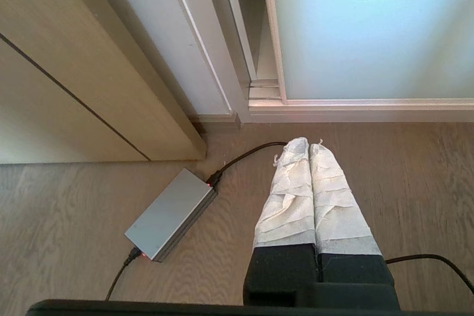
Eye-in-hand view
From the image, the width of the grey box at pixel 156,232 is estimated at 11 cm.
